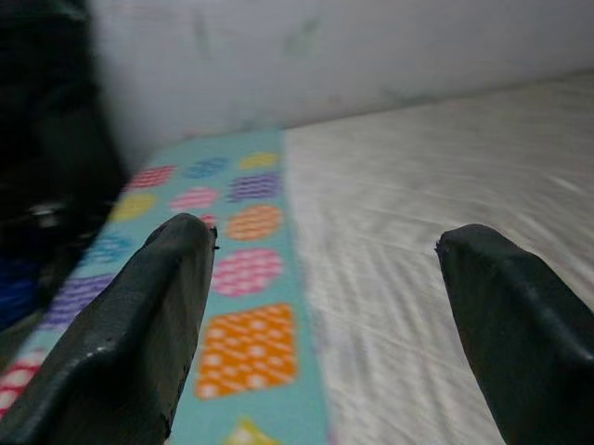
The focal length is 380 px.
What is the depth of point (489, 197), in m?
0.759
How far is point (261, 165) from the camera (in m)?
1.060
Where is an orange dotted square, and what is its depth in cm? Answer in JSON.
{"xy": [248, 354], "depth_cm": 52.1}
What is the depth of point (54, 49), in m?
0.958
